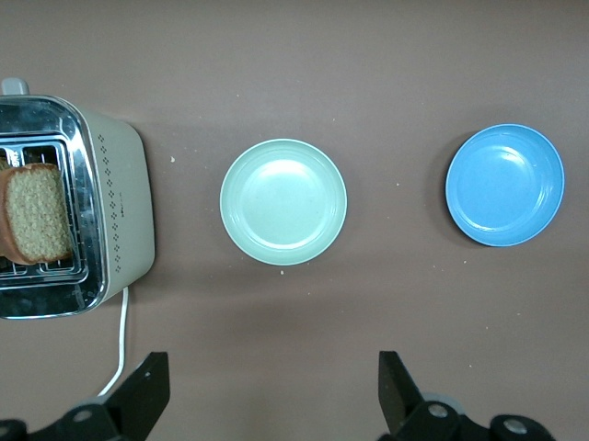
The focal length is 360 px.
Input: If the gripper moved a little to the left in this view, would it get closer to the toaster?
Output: yes
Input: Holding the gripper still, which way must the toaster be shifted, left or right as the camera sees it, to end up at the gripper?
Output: right
